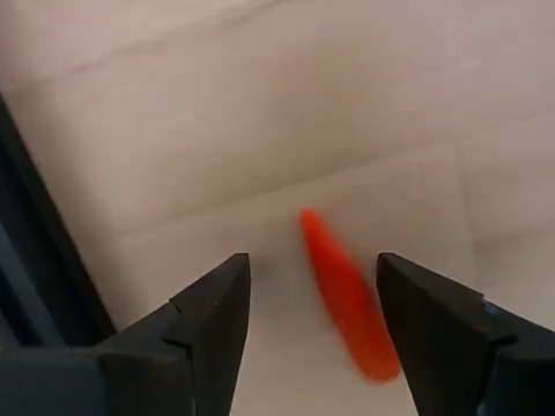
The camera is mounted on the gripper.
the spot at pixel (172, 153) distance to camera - 10.4 cm
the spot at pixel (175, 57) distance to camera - 9.7 cm
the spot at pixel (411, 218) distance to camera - 10.5 cm
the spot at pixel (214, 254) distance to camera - 11.1 cm
